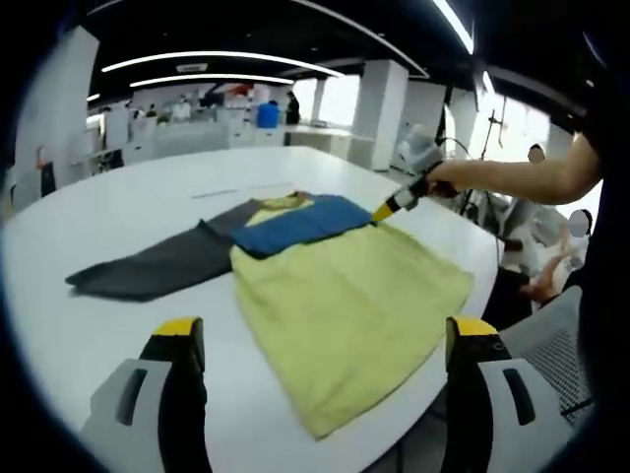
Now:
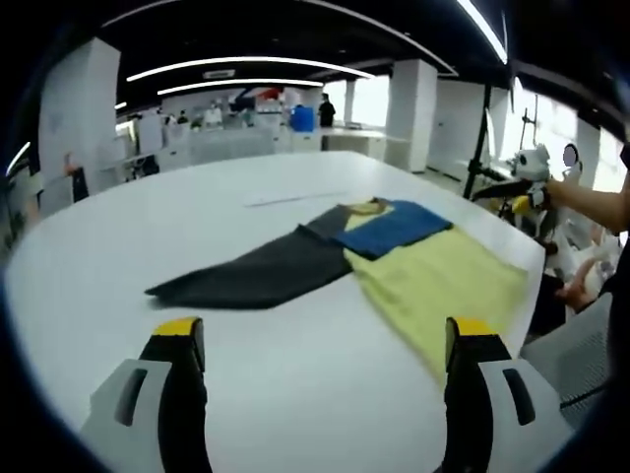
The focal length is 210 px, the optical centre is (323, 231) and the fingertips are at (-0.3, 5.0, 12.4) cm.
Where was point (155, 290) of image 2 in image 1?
[71, 279]
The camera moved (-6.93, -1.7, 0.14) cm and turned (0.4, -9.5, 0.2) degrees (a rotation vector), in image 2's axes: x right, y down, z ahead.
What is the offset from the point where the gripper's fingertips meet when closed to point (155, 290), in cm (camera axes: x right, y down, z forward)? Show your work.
Match in image 1: (71, 279)
Lens distortion: too large to triangulate
Depth by eye ≈ 21.4 cm
Right of the camera ≈ -23.8 cm
Down from the camera ≈ 8.3 cm
Offset = (right, down, depth) - fingertips = (-23.8, 8.3, 21.4) - (-0.3, 5.0, 12.4) = (-23.5, 3.3, 9.0) cm
Between the fingers? no
